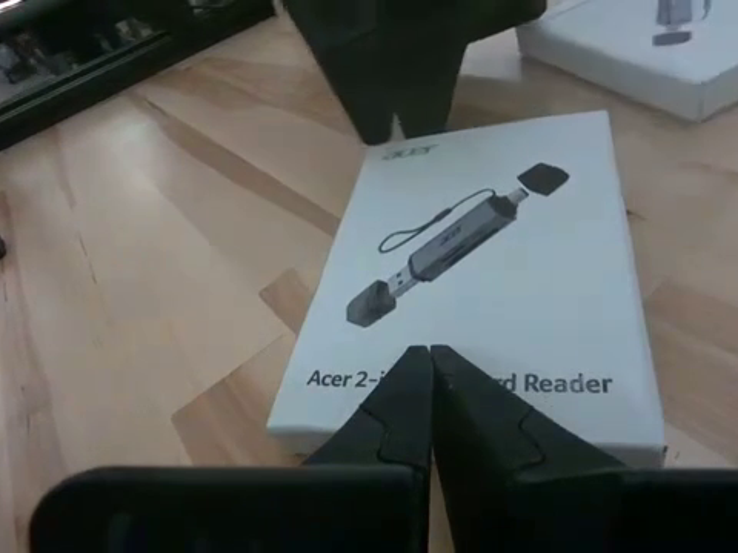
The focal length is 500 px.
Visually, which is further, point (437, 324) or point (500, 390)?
point (437, 324)

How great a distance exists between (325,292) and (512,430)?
7.4 cm

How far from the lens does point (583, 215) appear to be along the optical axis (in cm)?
12.6

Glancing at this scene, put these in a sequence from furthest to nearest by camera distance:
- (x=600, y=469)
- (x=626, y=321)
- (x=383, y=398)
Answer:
1. (x=626, y=321)
2. (x=383, y=398)
3. (x=600, y=469)

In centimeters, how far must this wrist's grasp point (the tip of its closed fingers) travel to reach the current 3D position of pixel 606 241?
5.2

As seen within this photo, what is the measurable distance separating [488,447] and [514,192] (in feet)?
0.300

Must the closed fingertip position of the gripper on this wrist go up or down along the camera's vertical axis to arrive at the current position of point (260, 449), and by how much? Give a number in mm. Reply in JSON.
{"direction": "down", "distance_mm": 20}

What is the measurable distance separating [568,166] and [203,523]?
135 mm

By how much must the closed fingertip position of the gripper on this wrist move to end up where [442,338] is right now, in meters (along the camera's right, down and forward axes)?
(0.002, -0.005, 0.002)

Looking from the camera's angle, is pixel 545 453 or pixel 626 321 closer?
pixel 545 453

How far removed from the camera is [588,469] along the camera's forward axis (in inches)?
2.28

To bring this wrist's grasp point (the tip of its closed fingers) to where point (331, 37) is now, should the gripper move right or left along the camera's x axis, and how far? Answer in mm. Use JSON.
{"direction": "left", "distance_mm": 27}

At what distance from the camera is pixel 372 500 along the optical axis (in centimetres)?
3.6

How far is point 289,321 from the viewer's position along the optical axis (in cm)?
13.9

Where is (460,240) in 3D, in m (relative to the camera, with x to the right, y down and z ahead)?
(0.024, -0.010, 0.132)

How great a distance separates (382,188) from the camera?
0.160m

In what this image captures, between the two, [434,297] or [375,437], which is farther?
[434,297]

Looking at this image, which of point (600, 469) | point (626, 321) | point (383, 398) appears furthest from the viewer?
point (626, 321)

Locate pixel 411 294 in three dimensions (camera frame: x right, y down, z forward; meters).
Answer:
(0.010, 0.004, 0.123)

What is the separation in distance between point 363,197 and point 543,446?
0.359 feet

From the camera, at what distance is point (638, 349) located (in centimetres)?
9.6

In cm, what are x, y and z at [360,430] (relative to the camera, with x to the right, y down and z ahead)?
(-0.1, 2.1, 6.8)

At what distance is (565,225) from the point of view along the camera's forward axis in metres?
0.126

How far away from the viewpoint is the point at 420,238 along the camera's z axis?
0.137m

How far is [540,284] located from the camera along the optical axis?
114 mm

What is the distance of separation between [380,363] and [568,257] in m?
0.051

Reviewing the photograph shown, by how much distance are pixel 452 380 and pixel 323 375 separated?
37 millimetres
